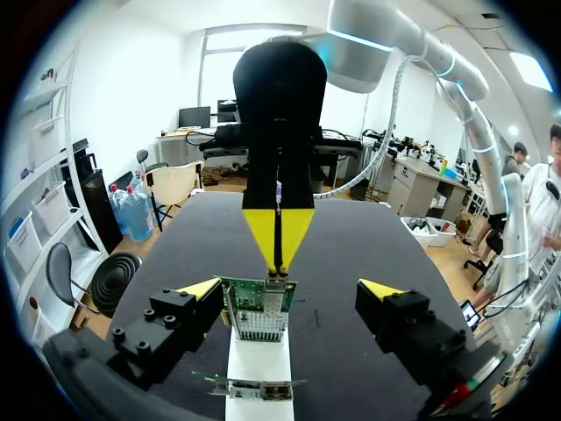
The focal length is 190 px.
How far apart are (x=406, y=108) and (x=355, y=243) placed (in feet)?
10.06

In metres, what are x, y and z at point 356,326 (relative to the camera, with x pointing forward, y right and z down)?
(0.238, 0.106, 0.177)

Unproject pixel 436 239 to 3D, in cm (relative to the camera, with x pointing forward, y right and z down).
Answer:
(153.0, 162.0, 26.9)

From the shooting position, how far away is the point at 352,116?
2.51 m

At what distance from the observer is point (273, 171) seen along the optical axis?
0.13 m

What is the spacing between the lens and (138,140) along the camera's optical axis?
1611 millimetres

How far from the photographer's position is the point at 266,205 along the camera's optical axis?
0.390 feet

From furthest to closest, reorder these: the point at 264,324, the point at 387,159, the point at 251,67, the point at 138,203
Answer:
1. the point at 387,159
2. the point at 138,203
3. the point at 264,324
4. the point at 251,67

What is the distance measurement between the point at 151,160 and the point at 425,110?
4353 mm

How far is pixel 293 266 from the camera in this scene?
0.34 metres

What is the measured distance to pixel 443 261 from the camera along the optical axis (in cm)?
140.4

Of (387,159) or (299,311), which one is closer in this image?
(299,311)

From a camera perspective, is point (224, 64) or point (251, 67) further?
point (224, 64)

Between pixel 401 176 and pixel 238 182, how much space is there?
2098mm

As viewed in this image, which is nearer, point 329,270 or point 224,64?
point 329,270

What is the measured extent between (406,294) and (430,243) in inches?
83.94

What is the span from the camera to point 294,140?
0.14 meters

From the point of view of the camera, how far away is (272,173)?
0.13 metres

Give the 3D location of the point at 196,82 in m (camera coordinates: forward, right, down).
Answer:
(2.183, -1.529, -2.194)

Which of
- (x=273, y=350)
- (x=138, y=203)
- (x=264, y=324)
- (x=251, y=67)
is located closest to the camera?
(x=251, y=67)

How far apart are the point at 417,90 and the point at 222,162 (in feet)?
11.61

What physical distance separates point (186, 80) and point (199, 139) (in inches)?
46.62

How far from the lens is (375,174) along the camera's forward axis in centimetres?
228.9
